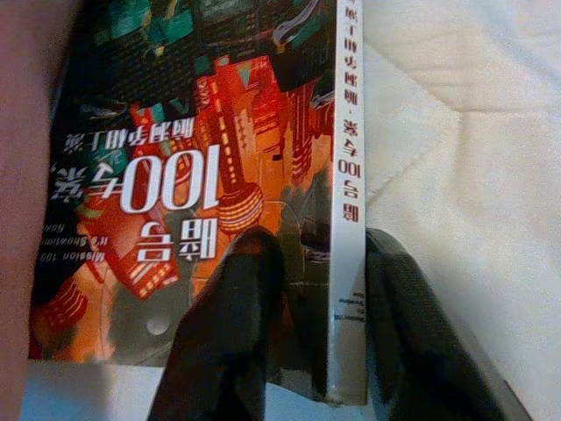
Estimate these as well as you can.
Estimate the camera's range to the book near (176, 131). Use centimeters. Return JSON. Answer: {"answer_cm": 12.9}
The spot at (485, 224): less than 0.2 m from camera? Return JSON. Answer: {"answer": true}
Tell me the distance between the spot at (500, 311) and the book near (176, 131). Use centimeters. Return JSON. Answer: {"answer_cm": 11.8}
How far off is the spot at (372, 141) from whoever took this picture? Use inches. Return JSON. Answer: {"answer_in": 4.8}
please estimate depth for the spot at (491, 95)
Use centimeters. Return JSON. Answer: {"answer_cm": 11.9}
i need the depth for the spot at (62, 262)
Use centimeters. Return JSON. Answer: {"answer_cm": 12.2}
